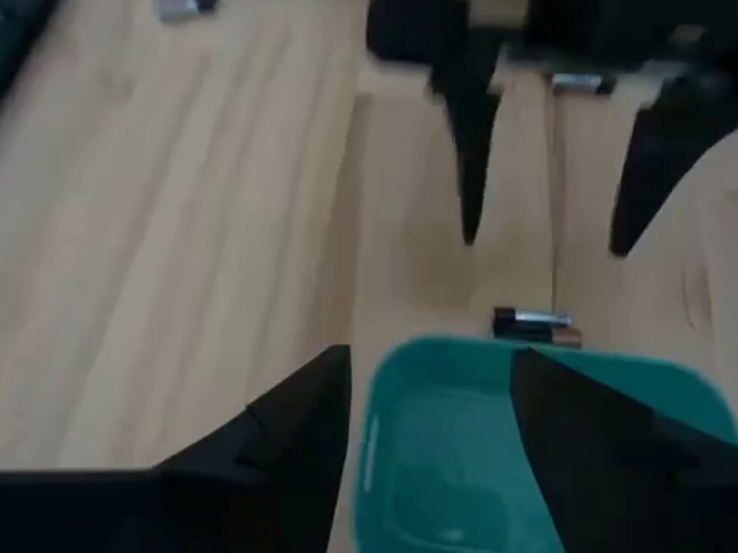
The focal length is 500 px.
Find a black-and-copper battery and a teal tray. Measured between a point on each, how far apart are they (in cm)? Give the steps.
Black-and-copper battery: pixel (521, 324), depth ≈ 28.0 cm
Teal tray: pixel (449, 498), depth ≈ 24.5 cm
Offset in the image plane ≈ 9.4 cm
Depth offset = 28.0 - 24.5 = 3.5 cm
Straight-line distance = √(offset in the image plane² + depth offset²) = √(9.4² + 3.5²) = 10.0 cm
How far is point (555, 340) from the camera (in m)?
0.28
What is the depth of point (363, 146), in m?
0.33
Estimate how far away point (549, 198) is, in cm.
31.4
